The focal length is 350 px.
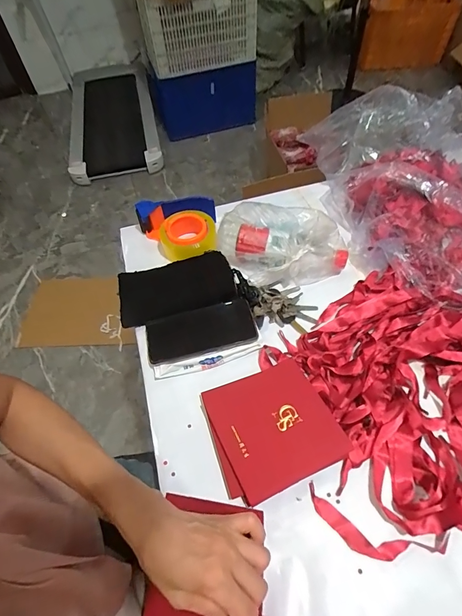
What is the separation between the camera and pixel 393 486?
1.376 feet

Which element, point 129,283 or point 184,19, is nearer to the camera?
point 129,283

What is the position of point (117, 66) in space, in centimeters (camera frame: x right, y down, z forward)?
(-71.2, -151.3, 218.2)

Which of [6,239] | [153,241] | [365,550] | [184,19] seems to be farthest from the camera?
[6,239]

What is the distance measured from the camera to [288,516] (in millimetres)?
413

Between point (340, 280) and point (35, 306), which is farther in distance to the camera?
point (35, 306)

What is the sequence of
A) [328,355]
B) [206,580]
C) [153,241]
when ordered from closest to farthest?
1. [206,580]
2. [328,355]
3. [153,241]

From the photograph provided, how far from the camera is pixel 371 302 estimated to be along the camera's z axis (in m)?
0.550

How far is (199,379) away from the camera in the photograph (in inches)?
20.37

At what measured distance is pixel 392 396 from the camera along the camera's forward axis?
0.472 m

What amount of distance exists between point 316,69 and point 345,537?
8.864 ft

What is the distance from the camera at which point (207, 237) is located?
2.044 feet

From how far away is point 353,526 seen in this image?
1.311 ft

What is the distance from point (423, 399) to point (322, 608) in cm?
28.2

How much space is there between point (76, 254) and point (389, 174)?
63.26 inches

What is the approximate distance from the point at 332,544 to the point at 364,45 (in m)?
2.620

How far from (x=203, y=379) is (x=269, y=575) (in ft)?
0.808

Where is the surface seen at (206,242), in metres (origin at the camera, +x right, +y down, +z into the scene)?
(-0.044, -0.117, 0.625)

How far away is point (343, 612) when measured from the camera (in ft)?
1.192

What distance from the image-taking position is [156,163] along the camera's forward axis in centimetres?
203.4

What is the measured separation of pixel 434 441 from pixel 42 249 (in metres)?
1.954

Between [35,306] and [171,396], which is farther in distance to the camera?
[35,306]

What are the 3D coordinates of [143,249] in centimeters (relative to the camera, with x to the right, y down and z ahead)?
(-17.3, -11.5, 68.3)
